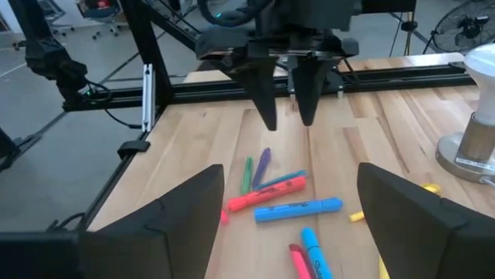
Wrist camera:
vertical offset, wrist-cam image, gripper line to the blue marker seen at column 292, row 210
Answer in a sentence.
From the hand camera's perspective, the blue marker seen at column 292, row 210 is offset from the gripper centerline by 17.9 cm down.
If we only count the gripper's forward direction, how far is the blue marker seen at column 292, row 210 from the fingertips? Answer in a sentence.
Looking down the gripper's axis, the fingertips are behind the blue marker seen at column 292, row 210 by 21.3 cm.
